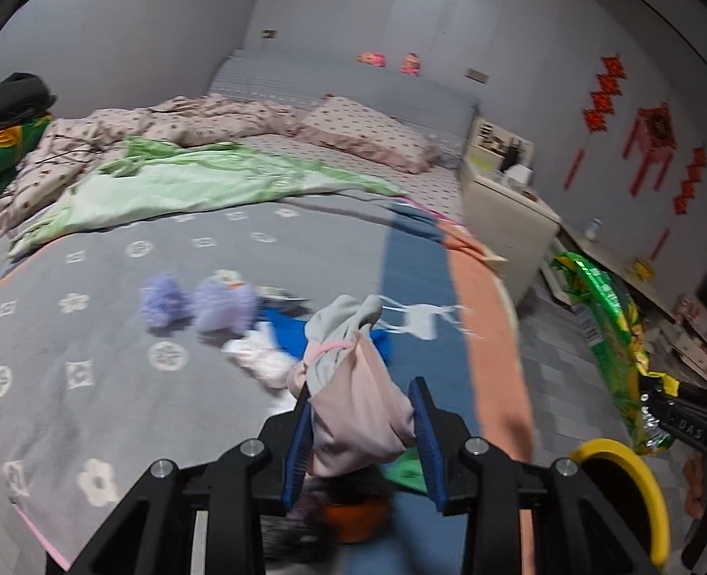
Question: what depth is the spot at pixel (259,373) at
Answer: 0.28 metres

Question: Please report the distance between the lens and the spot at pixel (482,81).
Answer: 1.77 metres

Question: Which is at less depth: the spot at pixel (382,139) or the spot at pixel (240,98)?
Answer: the spot at pixel (382,139)

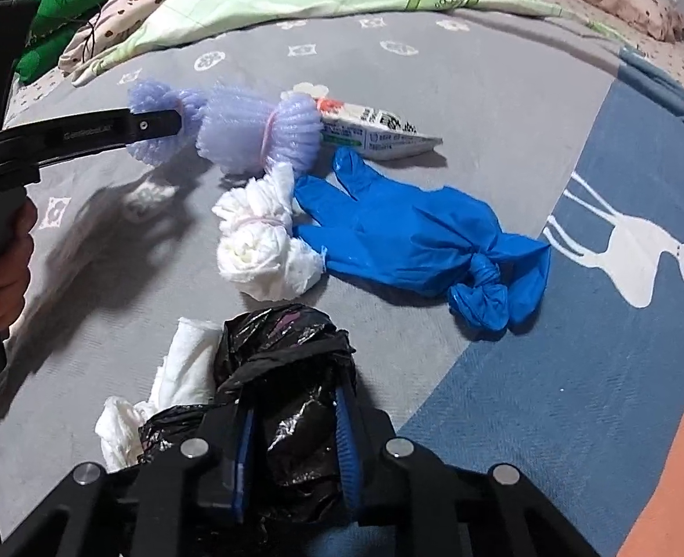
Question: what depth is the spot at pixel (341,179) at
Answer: 0.22 metres

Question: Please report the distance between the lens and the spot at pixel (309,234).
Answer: 0.18 metres

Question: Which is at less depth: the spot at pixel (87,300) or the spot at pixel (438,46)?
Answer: the spot at pixel (87,300)

